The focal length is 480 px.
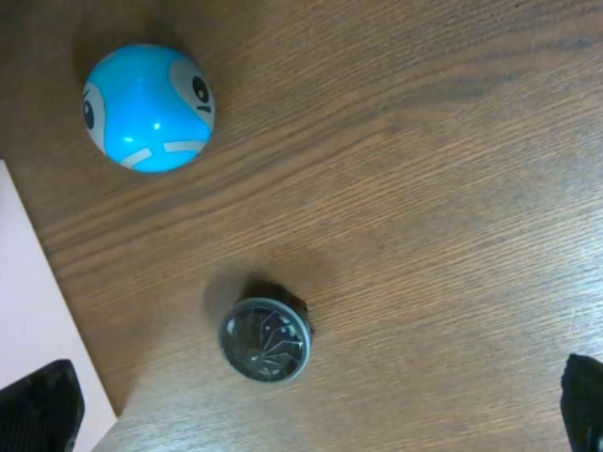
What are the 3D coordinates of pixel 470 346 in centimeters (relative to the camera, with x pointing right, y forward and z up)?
(9.5, 26.5, -6.7)

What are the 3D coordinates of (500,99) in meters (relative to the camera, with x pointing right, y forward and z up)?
(0.097, 0.228, 0.062)

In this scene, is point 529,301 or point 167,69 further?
point 529,301

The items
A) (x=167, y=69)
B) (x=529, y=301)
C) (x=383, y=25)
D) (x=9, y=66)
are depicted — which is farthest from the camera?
(x=9, y=66)

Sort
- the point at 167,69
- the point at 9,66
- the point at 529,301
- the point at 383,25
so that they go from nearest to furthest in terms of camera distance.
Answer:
the point at 167,69, the point at 383,25, the point at 529,301, the point at 9,66

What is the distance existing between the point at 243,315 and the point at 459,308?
0.12 metres

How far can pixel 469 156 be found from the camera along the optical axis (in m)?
0.24

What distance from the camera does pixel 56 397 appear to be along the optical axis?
0.09 metres

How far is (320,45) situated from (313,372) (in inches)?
7.38

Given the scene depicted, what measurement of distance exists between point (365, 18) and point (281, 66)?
49 mm

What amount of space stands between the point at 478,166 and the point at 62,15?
0.24 m

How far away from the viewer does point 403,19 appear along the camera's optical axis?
0.743ft

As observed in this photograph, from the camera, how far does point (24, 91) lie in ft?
0.91

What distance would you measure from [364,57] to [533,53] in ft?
0.26

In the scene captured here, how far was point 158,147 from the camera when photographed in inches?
8.41

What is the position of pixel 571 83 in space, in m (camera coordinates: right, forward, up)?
(0.128, 0.220, 0.068)

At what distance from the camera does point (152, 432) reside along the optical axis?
0.33m

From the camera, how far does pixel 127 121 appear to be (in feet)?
0.68

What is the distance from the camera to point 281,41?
0.24m

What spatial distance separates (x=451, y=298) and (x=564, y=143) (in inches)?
3.84

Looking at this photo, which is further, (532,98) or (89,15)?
(89,15)

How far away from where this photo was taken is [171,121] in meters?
0.21

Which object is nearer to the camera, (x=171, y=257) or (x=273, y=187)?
(x=273, y=187)
